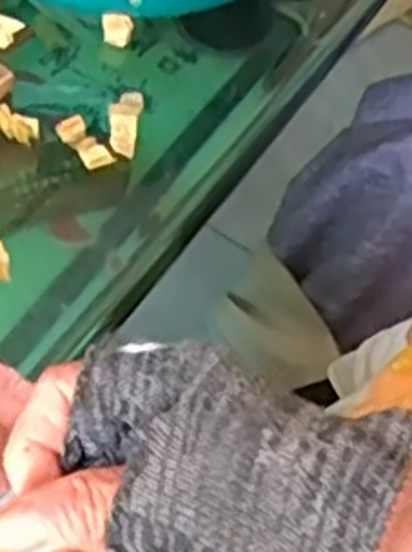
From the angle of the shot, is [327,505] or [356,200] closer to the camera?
[327,505]

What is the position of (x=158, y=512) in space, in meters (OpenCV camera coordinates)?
(-0.012, 0.060, 0.260)

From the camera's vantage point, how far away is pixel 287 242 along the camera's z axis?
32.05 inches

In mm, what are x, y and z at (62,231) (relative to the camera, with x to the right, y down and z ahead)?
(-116, -36, 820)

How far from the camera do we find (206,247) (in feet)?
3.393

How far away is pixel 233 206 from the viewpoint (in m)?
1.096

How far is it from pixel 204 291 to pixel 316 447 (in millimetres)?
724

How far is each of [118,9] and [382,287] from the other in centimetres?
35.5

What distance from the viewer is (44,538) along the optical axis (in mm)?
266

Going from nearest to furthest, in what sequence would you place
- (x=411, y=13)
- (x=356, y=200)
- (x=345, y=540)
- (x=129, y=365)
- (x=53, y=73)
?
(x=345, y=540)
(x=129, y=365)
(x=356, y=200)
(x=53, y=73)
(x=411, y=13)

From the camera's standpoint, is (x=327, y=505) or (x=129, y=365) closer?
(x=327, y=505)

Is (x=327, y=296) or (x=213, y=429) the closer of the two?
(x=213, y=429)

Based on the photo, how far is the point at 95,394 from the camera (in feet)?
0.928

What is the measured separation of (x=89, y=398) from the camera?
0.927 feet

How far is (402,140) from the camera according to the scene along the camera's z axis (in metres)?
0.737

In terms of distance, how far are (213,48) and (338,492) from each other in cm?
76.3

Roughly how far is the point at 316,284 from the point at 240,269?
211mm

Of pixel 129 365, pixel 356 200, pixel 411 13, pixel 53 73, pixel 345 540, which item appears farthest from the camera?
pixel 411 13

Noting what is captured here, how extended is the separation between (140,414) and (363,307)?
531 millimetres

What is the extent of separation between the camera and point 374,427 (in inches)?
11.03

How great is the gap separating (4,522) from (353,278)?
1.782 ft

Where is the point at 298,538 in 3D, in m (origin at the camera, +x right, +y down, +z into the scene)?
(0.023, 0.065, 0.256)

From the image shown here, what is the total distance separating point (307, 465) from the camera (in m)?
0.263
